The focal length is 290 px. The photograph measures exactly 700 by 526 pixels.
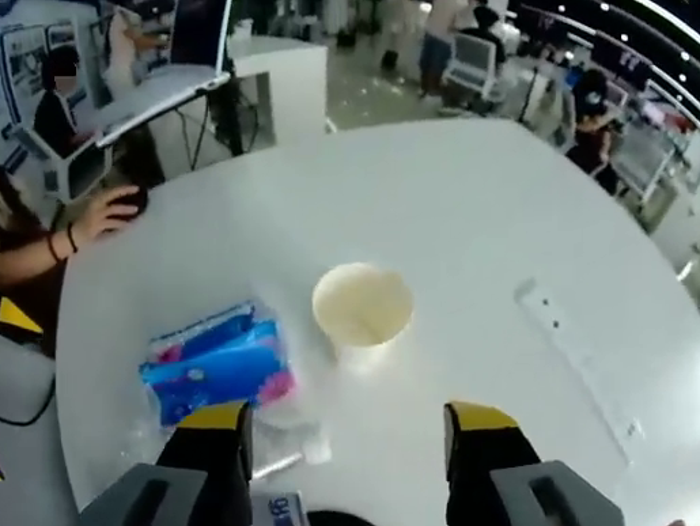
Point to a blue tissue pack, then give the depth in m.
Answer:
(214,374), 0.213 m

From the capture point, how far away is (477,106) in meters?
2.292

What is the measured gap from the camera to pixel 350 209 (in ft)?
1.274

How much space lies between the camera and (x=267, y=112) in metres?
1.696

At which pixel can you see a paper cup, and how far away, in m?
(363, 305), 0.229 m

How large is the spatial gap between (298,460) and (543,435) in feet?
0.770

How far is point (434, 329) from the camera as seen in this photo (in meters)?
0.278

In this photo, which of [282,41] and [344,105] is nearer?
[282,41]

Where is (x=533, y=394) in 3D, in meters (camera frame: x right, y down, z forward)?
(0.190, 0.132, 0.230)

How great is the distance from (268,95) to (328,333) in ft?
6.111

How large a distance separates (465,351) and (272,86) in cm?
183.3

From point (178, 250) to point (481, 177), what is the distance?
0.508 metres

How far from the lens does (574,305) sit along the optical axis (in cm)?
30.5

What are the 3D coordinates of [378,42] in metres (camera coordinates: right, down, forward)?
(0.432, -3.242, 3.317)

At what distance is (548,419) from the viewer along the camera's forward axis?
211 mm

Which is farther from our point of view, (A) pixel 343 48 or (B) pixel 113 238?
(A) pixel 343 48

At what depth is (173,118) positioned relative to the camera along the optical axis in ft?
4.109

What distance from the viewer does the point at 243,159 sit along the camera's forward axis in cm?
47.1

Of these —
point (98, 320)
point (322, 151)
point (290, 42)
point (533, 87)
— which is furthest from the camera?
point (533, 87)
